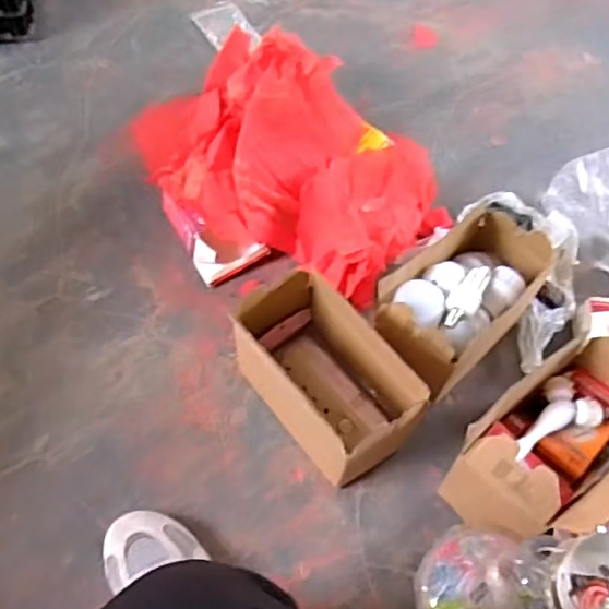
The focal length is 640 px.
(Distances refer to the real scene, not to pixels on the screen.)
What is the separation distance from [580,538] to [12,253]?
2.635ft

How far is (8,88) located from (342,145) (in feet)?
2.000

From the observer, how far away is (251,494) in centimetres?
75.8

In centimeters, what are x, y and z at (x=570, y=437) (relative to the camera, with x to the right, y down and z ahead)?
(29.4, 14.7, 70.7)

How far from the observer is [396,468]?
30.80 inches

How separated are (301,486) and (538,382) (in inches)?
11.79

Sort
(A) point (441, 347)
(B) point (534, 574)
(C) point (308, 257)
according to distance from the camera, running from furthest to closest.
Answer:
(C) point (308, 257) > (A) point (441, 347) > (B) point (534, 574)

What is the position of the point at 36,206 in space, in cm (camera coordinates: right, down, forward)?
(-40.4, -14.7, 96.6)

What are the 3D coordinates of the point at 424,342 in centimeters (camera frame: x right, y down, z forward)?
(13.1, 4.1, 70.4)

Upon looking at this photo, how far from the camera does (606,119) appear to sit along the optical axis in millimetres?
1108

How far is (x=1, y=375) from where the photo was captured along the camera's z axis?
0.813 m

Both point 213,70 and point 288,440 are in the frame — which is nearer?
point 288,440

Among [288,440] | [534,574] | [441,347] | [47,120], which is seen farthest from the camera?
[47,120]

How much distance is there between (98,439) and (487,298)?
1.634ft

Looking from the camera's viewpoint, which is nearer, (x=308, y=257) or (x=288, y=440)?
(x=288, y=440)

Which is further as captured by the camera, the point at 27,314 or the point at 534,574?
the point at 27,314

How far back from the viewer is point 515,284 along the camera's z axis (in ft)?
2.436

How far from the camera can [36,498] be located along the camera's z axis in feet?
2.425

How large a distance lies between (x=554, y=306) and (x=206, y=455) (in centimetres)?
51.2

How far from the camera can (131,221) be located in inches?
38.01

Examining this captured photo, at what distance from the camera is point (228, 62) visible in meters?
1.092

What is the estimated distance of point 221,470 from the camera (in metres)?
0.774

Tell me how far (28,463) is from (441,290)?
1.726 ft
